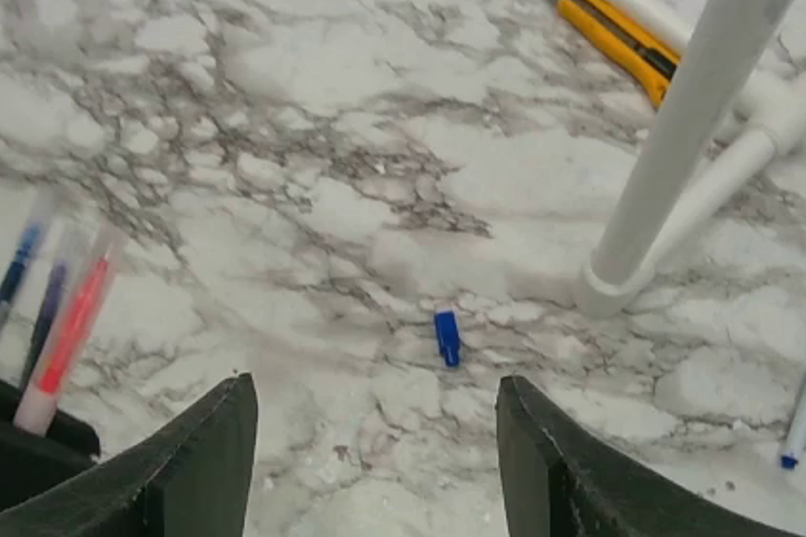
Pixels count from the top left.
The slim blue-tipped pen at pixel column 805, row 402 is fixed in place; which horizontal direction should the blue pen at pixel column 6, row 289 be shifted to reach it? right
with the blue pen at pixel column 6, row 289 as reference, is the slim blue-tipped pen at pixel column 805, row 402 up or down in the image down
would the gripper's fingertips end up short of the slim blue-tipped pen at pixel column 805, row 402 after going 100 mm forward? yep
